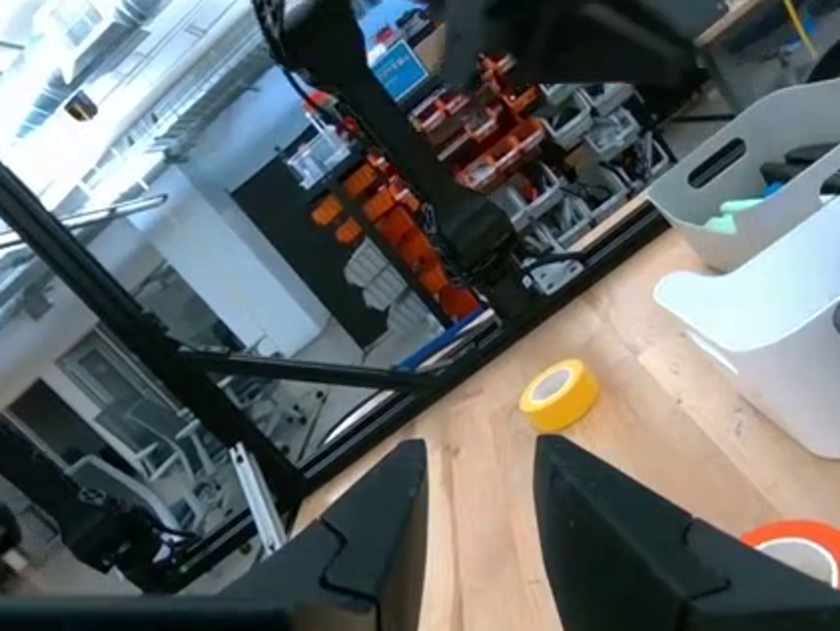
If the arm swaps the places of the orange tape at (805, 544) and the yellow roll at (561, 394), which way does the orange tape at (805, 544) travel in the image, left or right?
left
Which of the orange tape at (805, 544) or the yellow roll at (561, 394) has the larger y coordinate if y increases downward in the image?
the orange tape
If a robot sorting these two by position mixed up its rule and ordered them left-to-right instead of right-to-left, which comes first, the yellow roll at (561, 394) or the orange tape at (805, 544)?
the yellow roll
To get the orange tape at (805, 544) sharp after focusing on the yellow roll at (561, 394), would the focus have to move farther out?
no
